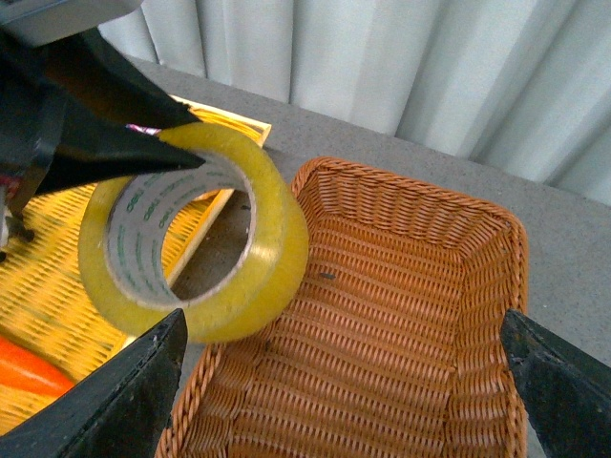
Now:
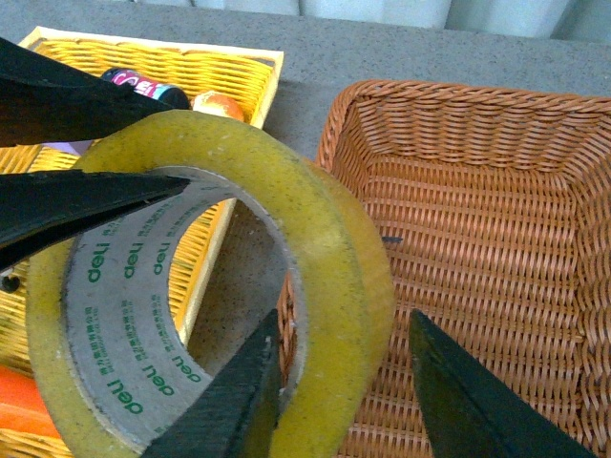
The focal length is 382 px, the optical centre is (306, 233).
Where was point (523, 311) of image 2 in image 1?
[416, 344]
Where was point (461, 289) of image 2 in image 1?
[373, 321]
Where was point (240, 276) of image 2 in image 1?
[201, 285]
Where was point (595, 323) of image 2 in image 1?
[464, 358]
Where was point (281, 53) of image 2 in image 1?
[269, 126]
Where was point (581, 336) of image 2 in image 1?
[454, 367]
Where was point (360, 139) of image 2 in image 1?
[316, 198]
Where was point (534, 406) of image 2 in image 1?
[412, 415]
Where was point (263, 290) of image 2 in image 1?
hidden
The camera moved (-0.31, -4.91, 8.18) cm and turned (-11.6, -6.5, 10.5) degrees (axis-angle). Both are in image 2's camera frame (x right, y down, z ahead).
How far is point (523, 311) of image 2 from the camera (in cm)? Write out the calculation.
Match in image 1: (416, 344)
Lens distortion: small
With the camera's turn undone = (416, 344) rotated by (11.6, 6.5, -10.5) degrees = (472, 241)
Disparity in y = 241 − 311 = -70 px
Pixels from centre = 241 − 233 = 8 px
Depth = (focal length × move down − pixels from centre × move ahead) / disparity = (382 × (-4.91) − 8 × 8.18) / (-70) = (-1875.62 − 65.44) / (-70) = -1941.06 / (-70) = 27.7 cm
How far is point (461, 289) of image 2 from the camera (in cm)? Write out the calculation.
Match in image 1: (373, 321)
Lens distortion: small
With the camera's turn undone = (373, 321) rotated by (11.6, 6.5, -10.5) degrees = (425, 226)
Disparity in y = 226 − 289 = -63 px
Pixels from centre = 226 − 233 = -7 px
Depth = (focal length × move down − pixels from centre × move ahead) / disparity = (382 × (-4.91) − (-7) × 8.18) / (-63) = (-1875.62 − (-57.26)) / (-63) = -1818.36 / (-63) = 28.9 cm
